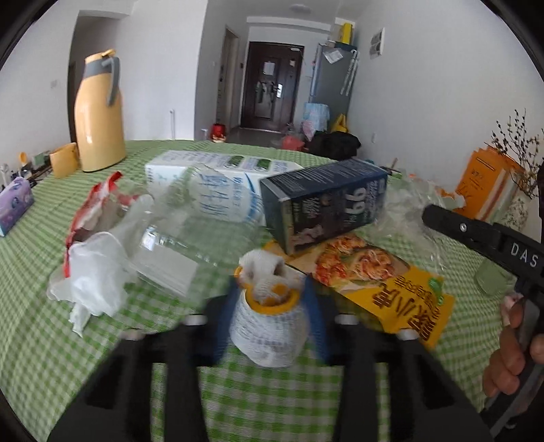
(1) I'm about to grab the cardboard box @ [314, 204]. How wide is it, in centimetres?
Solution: 7.4 cm.
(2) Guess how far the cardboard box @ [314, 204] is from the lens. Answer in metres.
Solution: 0.180 m.
